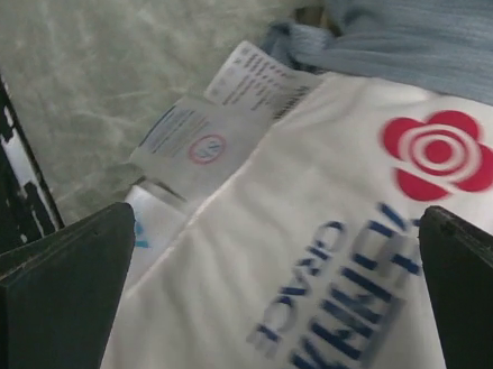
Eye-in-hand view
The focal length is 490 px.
**Question:** To push the edge tags located at (220,126) toward the red flower logo located at (439,154), should I put my hand on the right or left side of the edge tags located at (220,126), as seen from the camera?
**Answer:** left

**Question:** Were the wrist camera rolled upside down about its lens axis, would the red flower logo located at (439,154) show up to the right or left of the edge tags located at (220,126)?
**Answer:** left

